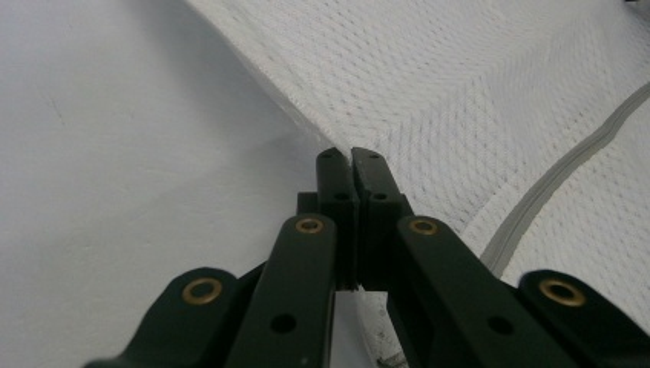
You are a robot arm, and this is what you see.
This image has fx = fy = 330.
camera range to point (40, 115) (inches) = 4
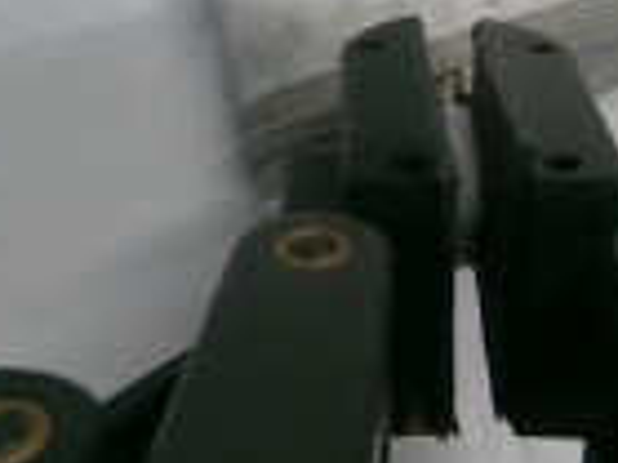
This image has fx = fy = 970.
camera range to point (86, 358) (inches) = 5
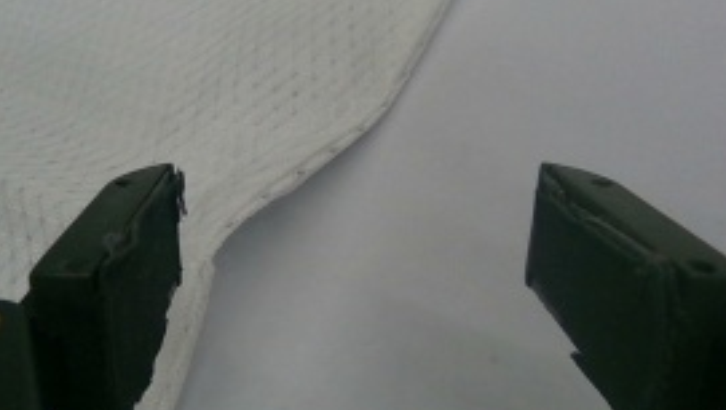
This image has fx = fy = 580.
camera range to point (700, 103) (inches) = 8
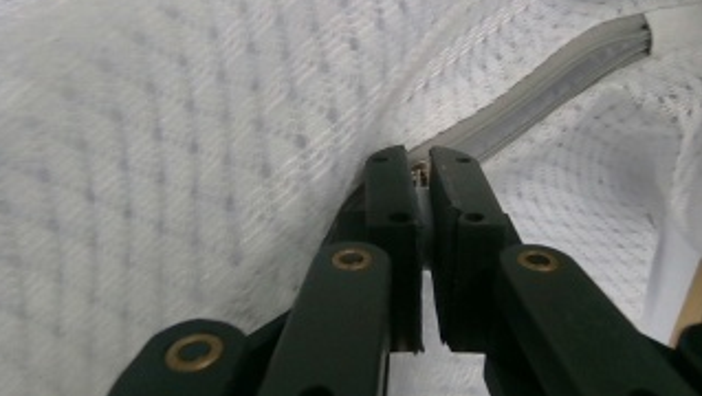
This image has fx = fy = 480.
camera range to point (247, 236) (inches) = 4
